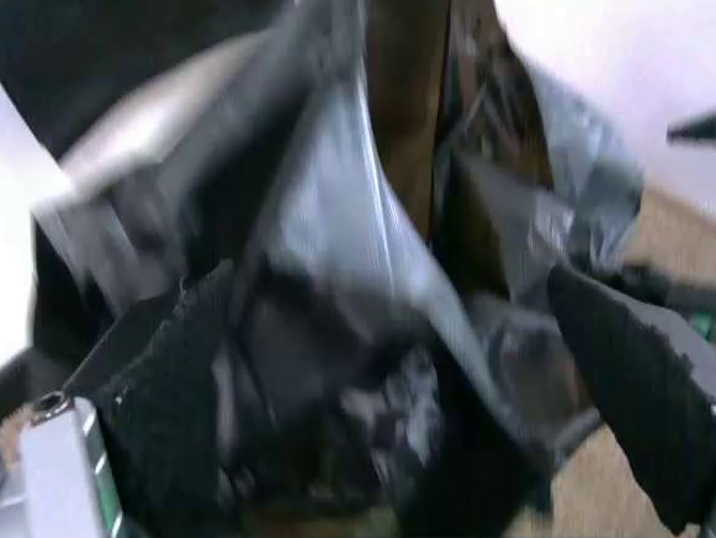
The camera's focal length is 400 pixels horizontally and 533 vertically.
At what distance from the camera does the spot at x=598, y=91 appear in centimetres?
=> 62.7 cm
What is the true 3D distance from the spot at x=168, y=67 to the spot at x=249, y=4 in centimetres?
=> 11.0 cm
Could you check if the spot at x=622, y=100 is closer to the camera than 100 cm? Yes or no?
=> Yes
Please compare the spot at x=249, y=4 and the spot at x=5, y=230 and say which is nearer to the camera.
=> The spot at x=5, y=230
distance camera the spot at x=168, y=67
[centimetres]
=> 43.7 cm
